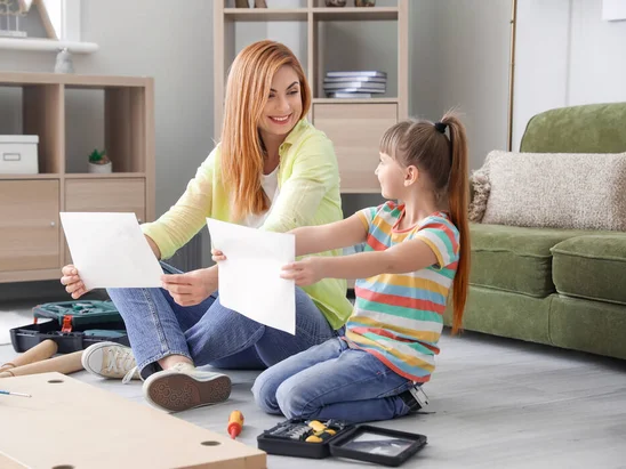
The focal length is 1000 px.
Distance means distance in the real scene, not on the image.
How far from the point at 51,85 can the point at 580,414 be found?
98.2 inches

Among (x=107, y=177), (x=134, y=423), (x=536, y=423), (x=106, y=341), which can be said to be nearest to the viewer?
(x=134, y=423)

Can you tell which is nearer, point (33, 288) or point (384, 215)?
point (384, 215)

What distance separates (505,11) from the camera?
4.10 m

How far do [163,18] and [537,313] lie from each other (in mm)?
2388

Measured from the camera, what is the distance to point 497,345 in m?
3.08

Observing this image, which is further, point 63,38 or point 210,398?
point 63,38

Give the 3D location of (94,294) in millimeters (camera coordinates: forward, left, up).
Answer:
(4181, 920, -255)

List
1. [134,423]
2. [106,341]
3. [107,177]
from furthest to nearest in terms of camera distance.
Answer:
[107,177]
[106,341]
[134,423]

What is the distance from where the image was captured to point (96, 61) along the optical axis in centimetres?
431

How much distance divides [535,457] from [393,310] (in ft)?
1.37

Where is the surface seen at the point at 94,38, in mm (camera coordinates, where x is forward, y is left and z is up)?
(4310, 948, 852)

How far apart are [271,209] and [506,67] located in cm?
209

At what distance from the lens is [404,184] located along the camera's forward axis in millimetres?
2105

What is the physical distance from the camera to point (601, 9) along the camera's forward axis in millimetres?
3701

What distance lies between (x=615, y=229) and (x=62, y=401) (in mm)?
1878

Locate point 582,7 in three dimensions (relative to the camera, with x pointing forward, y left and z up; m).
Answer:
(3.78, -1.02, 0.86)

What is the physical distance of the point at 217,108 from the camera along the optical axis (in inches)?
155

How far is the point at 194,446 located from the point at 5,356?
1358 mm

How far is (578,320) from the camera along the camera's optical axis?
2.76m

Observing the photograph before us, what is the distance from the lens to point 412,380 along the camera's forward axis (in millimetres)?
2101

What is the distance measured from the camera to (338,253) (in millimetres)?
2385

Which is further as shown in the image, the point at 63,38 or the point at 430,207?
the point at 63,38
